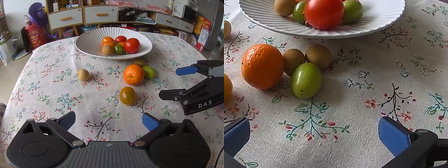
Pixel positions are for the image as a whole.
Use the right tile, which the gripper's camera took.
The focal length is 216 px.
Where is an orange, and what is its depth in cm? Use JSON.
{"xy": [263, 70], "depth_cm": 17.7}
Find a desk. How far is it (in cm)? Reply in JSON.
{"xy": [446, 81], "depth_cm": 20.4}
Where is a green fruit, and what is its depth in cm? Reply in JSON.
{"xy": [306, 80], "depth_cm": 17.9}
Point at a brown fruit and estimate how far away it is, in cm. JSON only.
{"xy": [293, 61], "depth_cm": 20.1}
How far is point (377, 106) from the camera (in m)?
0.185
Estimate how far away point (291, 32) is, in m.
0.190
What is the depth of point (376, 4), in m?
0.262
